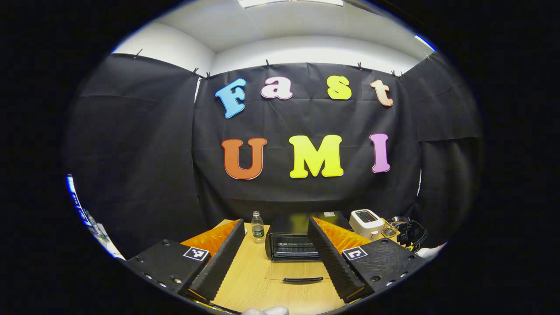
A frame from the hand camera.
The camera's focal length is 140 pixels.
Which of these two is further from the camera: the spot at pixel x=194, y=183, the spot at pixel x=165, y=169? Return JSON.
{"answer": "spot at pixel x=194, y=183"}
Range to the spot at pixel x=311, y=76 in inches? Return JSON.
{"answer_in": 32.9}
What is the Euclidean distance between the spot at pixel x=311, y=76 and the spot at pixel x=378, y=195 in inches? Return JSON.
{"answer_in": 42.0}
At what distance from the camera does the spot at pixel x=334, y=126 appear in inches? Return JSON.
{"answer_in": 32.7}
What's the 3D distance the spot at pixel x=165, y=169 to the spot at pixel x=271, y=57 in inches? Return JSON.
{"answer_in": 49.4}
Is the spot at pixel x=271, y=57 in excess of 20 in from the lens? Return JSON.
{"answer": true}
